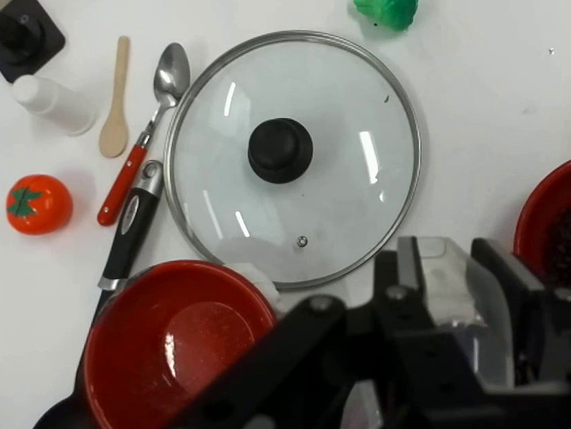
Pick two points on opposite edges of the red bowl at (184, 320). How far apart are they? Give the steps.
True span ≈ 16.0 cm
Edges: (91, 408), (235, 272)
Span in the image = √((235 - 91)² + (408 - 272)²) = 198 px
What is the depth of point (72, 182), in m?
0.523
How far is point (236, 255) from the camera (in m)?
0.480
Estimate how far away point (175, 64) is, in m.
0.491
